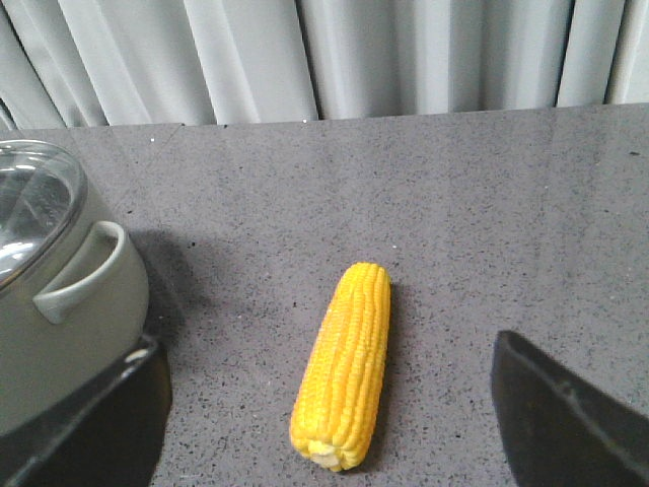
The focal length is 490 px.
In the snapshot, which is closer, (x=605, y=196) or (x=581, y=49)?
(x=605, y=196)

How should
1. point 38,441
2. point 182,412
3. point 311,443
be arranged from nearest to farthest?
point 38,441 → point 311,443 → point 182,412

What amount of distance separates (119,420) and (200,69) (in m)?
0.667

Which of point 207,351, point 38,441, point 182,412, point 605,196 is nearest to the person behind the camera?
point 38,441

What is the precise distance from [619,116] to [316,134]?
0.350 metres

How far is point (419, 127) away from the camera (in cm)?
61.5

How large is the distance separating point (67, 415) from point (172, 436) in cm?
29.9

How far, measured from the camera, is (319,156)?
0.601 m

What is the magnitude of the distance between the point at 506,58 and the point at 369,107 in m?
0.176

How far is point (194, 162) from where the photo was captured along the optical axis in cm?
63.8

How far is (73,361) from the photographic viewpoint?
0.333m

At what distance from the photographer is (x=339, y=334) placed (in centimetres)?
33.4

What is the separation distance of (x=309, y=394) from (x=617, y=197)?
345mm

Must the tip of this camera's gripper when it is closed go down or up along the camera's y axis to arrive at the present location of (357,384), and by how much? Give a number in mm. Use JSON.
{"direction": "down", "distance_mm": 62}

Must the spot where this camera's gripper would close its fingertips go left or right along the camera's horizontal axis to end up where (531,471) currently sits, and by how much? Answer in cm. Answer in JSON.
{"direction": "right", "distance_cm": 3.9}

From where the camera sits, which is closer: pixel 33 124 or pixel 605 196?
pixel 605 196

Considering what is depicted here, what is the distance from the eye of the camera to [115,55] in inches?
26.41

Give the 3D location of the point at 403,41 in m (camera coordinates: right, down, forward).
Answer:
(0.094, -0.241, 0.628)

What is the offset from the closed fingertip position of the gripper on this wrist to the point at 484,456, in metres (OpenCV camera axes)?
(0.095, 0.105, 0.190)

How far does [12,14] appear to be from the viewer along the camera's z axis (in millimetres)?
690

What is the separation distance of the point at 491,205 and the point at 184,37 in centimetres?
45.3

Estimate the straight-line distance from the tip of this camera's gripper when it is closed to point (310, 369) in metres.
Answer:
0.216

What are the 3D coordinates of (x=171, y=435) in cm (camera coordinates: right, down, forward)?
(-11.0, 14.2, 35.2)

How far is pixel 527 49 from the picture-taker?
581mm

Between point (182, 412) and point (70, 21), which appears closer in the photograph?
point (182, 412)

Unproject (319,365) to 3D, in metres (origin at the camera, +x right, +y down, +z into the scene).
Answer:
(-0.006, 0.085, 0.320)

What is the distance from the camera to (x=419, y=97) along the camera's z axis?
26.11 inches
